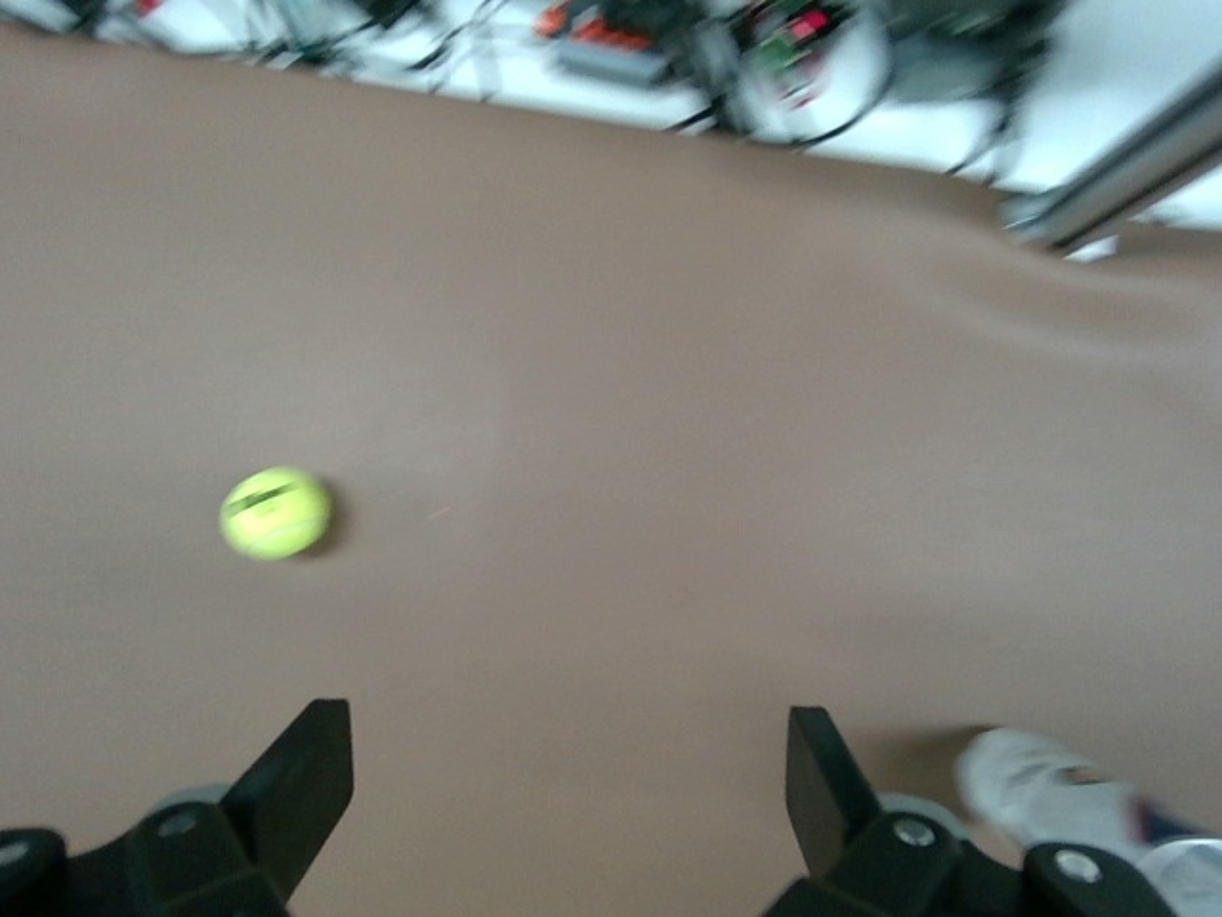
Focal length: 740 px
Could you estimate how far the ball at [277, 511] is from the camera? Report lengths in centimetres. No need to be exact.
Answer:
56 cm
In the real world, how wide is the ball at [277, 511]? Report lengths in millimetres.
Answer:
81 mm
